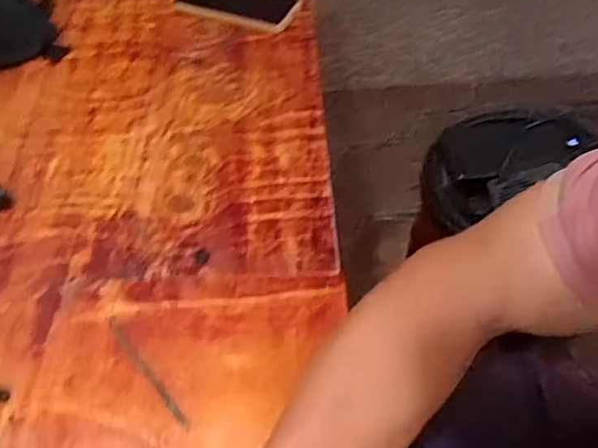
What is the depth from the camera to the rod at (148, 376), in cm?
46.2
